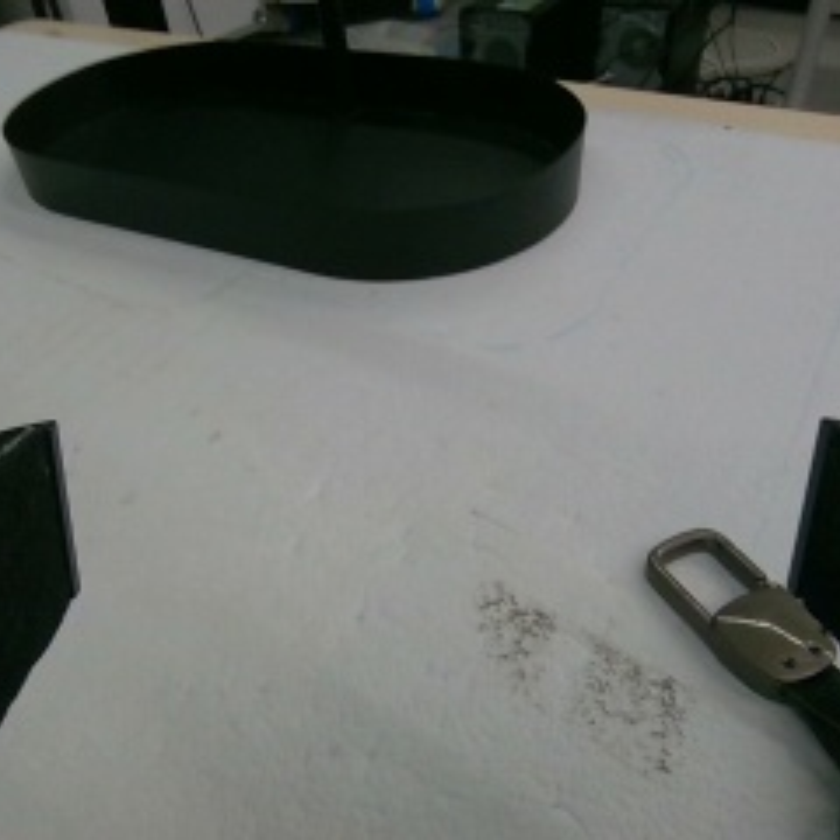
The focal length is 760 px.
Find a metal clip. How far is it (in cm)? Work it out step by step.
Location: (768, 638)
Opposite edges: (669, 539), (807, 678)
Apparent size = √((807 - 669)² + (678 - 539)²) = 196 px
Actual size ≈ 4.1 cm
Distance = focal length × actual size / apparent size = 760 × 4.1 / 196 = 15.9 cm
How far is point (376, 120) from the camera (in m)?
0.401
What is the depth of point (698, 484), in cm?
20.2
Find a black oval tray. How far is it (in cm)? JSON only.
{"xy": [348, 166], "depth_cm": 36.5}
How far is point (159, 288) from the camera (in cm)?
30.3
